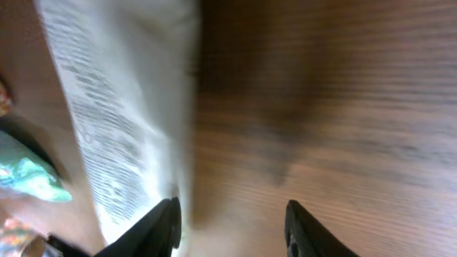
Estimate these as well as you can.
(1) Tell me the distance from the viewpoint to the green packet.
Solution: Roughly 0.229 m.
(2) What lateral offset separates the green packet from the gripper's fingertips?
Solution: 0.199 m left.
